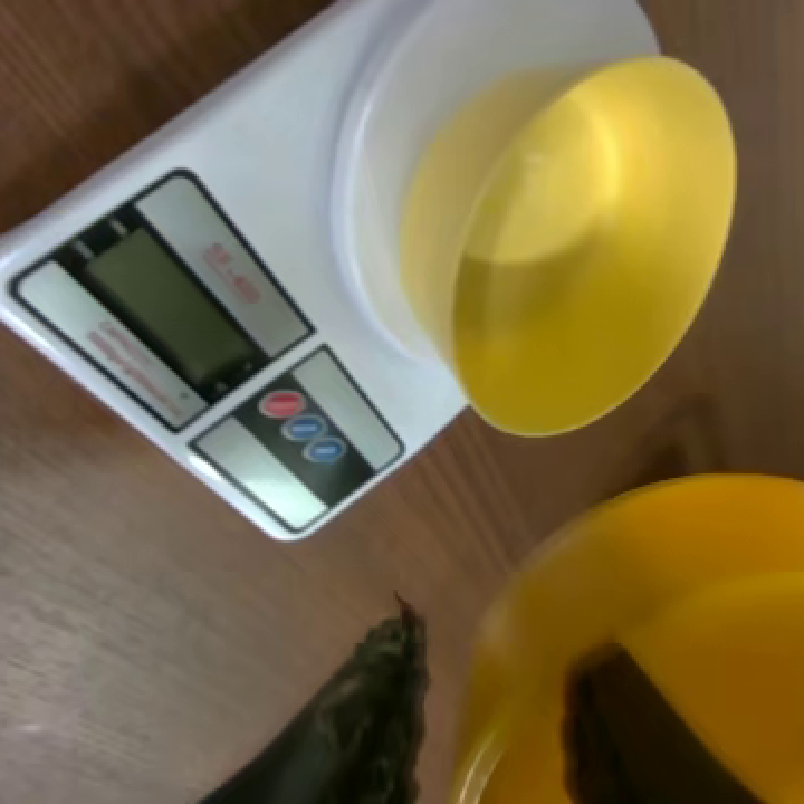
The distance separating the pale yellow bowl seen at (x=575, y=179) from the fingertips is 196 millimetres.
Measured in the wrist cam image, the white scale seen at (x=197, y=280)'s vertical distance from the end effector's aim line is 12 millimetres up.
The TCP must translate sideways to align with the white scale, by 88 millimetres to the left.
